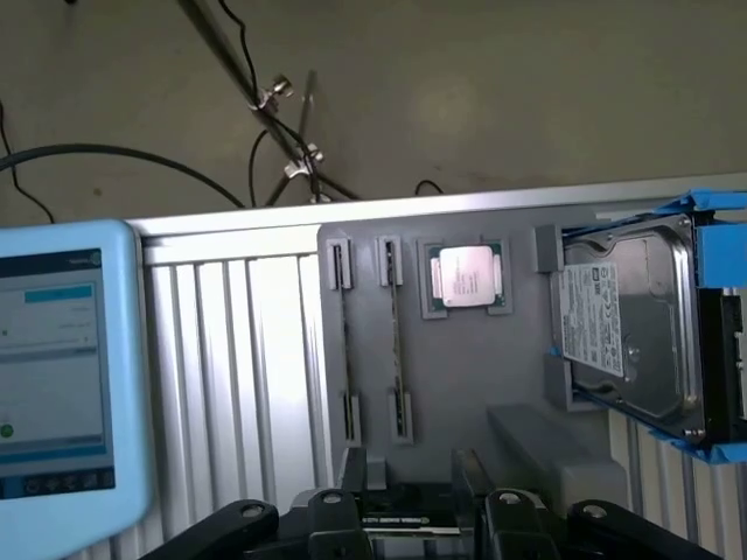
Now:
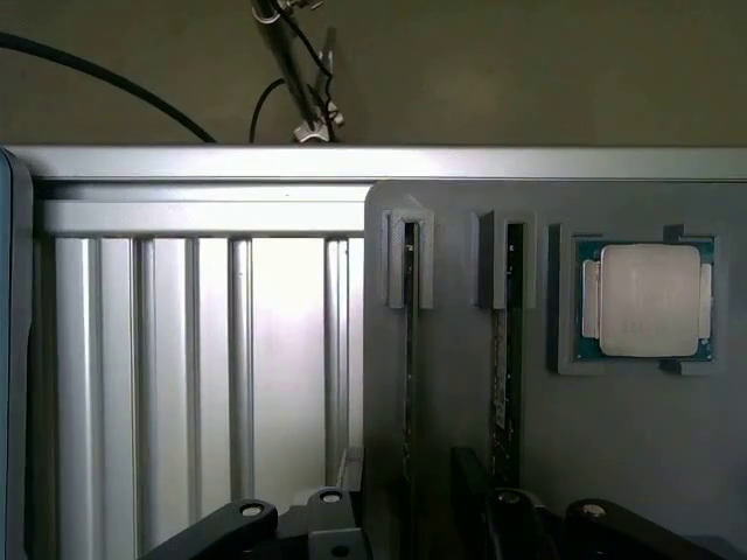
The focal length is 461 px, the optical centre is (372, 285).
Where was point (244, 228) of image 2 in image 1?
[252, 254]
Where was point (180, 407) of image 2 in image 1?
[224, 355]
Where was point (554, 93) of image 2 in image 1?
[509, 111]
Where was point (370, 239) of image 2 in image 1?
[320, 255]
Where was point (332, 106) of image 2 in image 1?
[312, 147]
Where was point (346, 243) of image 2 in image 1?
[308, 258]
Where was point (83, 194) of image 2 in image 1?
[163, 241]
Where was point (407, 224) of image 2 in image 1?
[334, 246]
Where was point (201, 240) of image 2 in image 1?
[229, 262]
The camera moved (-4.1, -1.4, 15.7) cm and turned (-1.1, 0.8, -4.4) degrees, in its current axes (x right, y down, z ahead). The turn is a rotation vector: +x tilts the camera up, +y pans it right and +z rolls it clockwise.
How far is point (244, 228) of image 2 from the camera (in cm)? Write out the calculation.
Same point in image 1: (252, 254)
Lens distortion: small
Corrected for the turn = (252, 254) rotated by (1.1, -0.8, 4.4) degrees = (248, 236)
Parallax in y = 236 - 228 = 8 px, too small to triangulate
Depth: about 19.0 cm
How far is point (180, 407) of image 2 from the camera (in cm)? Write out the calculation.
Same point in image 1: (224, 355)
Lens distortion: small
Corrected for the turn = (224, 355) rotated by (1.1, -0.8, 4.4) degrees = (213, 334)
Parallax in y = 334 - 407 = -73 px
Pixels from centre = 334 - 285 = 49 px
Depth = (focal length * move down - pixels from centre * move ahead) / parallax = (461 * (-1.4) - 49 * 15.7) / (-73) = (-645.4 - 769.3) / (-73) = -1414.7 / (-73) = 19.4 cm
